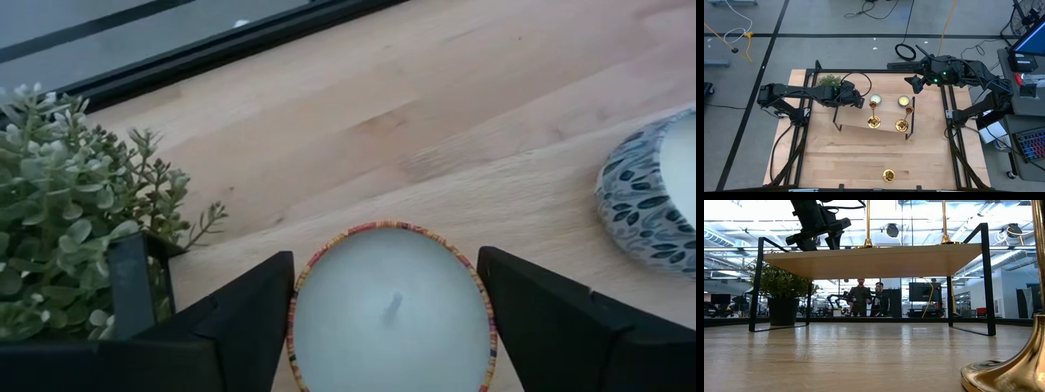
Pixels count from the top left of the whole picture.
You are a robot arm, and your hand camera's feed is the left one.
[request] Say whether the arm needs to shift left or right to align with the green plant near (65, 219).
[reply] left
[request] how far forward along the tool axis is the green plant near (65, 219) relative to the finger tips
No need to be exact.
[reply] 1cm
